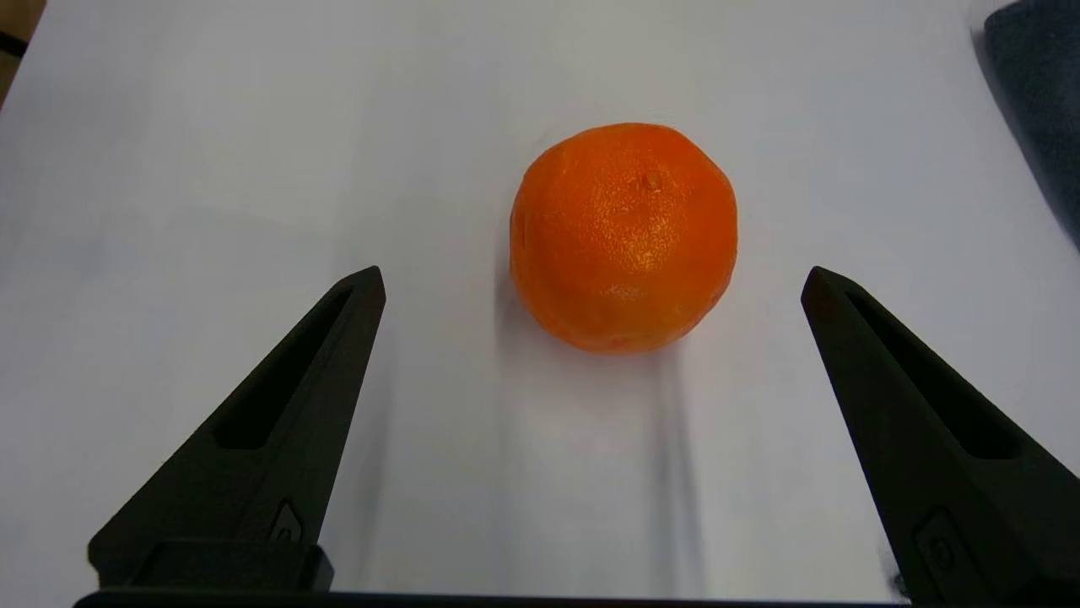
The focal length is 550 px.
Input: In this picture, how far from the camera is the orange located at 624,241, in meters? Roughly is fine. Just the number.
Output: 0.16
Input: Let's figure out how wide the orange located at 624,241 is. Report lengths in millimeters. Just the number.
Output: 71
